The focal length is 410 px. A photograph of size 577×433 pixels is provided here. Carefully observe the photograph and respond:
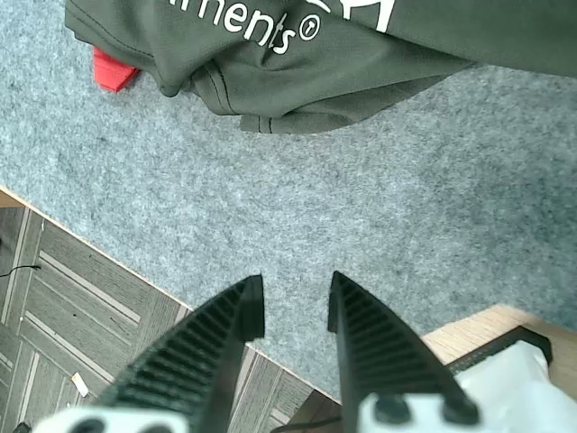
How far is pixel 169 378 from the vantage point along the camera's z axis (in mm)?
87

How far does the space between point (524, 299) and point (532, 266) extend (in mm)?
16

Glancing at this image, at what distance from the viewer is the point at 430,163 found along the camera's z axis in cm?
20.0

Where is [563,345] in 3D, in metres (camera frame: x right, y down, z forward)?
(0.125, 0.057, 0.183)

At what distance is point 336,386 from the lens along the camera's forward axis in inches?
8.87

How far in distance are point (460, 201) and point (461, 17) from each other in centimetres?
8.0

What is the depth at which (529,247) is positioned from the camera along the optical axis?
18.5 cm

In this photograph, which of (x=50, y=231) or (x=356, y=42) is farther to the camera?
(x=50, y=231)

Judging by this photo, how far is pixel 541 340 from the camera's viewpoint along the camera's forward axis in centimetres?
18.4

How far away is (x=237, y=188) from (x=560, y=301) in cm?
17.3

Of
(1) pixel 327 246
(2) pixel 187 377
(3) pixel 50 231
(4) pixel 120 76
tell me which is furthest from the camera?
(3) pixel 50 231

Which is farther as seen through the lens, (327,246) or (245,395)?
(245,395)

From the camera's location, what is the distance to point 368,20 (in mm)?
178

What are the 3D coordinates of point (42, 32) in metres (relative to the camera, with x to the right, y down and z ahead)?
(-0.181, -0.138, 0.302)

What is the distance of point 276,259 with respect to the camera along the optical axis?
23.8cm

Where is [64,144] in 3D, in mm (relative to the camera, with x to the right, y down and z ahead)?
(-164, -54, 301)

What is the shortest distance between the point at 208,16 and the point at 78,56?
0.478ft

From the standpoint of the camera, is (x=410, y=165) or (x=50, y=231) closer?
(x=410, y=165)

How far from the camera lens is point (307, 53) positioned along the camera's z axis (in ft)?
0.656

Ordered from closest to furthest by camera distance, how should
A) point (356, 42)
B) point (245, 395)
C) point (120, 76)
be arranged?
point (356, 42)
point (120, 76)
point (245, 395)

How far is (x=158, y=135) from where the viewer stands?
0.266m

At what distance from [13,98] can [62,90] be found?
5.6 centimetres

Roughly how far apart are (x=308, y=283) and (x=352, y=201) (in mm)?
53
